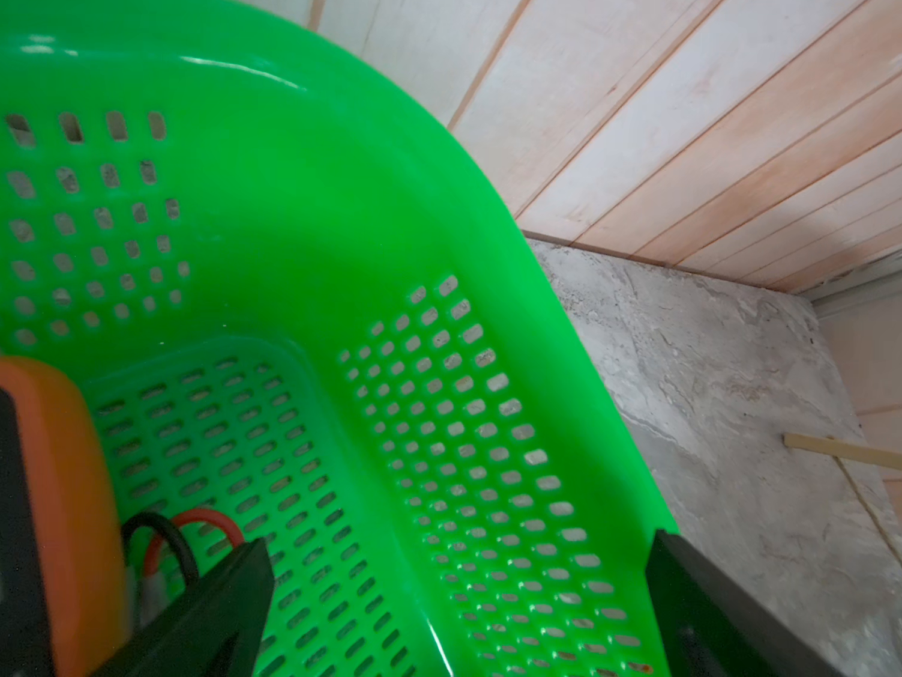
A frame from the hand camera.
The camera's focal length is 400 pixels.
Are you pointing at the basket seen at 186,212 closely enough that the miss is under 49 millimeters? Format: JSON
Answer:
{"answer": false}
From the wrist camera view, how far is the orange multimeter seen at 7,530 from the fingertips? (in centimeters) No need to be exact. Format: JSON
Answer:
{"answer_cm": 9}
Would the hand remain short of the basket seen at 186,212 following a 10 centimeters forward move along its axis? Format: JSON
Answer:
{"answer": false}
